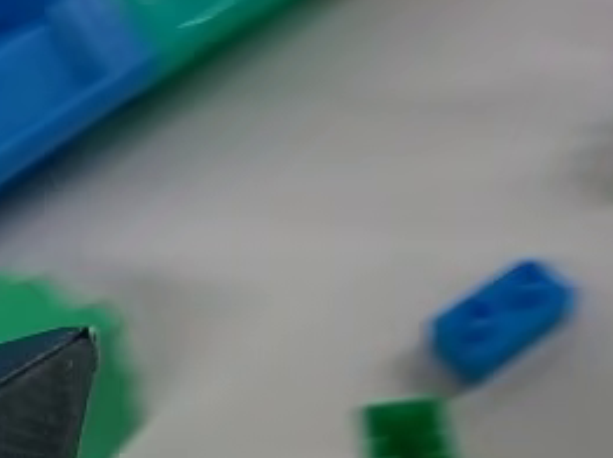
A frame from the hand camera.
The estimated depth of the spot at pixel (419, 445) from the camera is 6.6 inches.
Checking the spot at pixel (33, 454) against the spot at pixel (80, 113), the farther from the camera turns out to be the spot at pixel (80, 113).
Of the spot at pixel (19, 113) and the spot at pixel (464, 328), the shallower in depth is the spot at pixel (464, 328).
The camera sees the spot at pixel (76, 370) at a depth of 3.7 inches.
